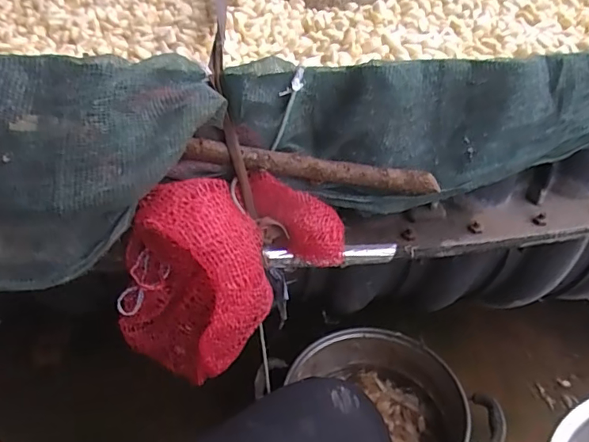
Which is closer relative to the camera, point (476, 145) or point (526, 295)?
point (476, 145)

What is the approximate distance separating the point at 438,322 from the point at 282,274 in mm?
624

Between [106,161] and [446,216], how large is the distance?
1.252 feet

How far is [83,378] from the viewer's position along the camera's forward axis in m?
0.95

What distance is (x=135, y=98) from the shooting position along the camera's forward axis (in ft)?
1.43

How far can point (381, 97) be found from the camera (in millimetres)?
490

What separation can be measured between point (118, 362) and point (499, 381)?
759 mm

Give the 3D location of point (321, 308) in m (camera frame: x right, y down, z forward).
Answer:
(0.058, 0.191, 1.065)

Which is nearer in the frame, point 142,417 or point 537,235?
point 537,235

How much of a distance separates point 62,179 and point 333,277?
374 millimetres

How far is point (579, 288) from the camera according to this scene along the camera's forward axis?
79.9 cm

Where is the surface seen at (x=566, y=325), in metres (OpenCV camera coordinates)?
(0.597, 0.230, 1.072)

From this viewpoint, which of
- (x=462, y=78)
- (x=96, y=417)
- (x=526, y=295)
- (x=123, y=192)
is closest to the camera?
(x=123, y=192)

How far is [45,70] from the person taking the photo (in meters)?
0.46

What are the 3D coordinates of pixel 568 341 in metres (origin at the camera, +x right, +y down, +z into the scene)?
(0.585, 0.256, 1.040)

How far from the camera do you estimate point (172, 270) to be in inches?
19.20

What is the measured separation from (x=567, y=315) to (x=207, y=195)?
3.199ft

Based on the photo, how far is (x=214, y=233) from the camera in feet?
1.44

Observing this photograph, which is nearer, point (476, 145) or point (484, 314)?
point (476, 145)

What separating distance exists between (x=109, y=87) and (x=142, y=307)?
22.0 cm

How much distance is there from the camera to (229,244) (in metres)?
0.44

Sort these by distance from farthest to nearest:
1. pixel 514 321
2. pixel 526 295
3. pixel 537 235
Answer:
pixel 514 321 → pixel 526 295 → pixel 537 235

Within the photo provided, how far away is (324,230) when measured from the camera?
50.4 cm
